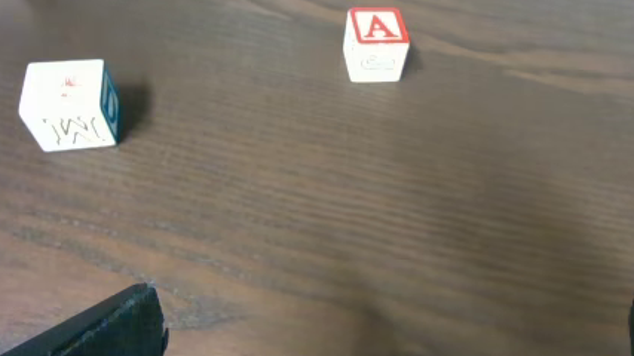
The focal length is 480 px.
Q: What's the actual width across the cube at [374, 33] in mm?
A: 37 millimeters
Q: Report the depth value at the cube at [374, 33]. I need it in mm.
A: 259 millimeters
